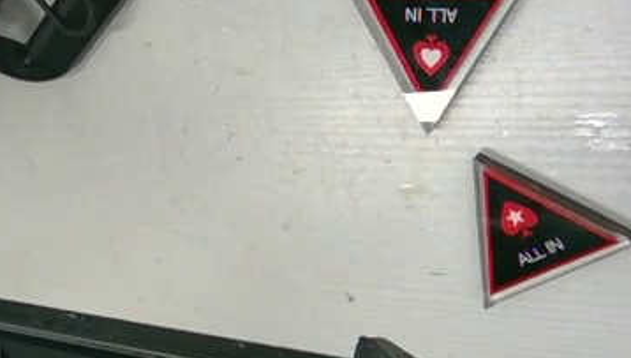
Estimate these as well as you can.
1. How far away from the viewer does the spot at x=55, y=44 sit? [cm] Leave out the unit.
39.4
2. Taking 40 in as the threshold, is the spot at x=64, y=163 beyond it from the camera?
Nope
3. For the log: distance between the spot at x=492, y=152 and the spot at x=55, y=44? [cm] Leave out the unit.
22.5
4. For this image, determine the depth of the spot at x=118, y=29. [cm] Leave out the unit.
39.8
